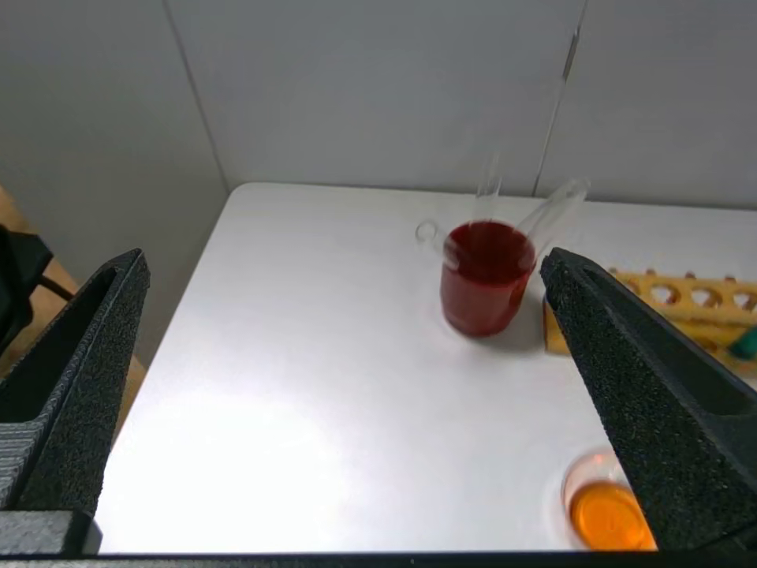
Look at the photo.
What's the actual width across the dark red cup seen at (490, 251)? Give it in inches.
approximately 2.8 inches
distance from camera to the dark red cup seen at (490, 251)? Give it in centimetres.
approximately 49.5 centimetres
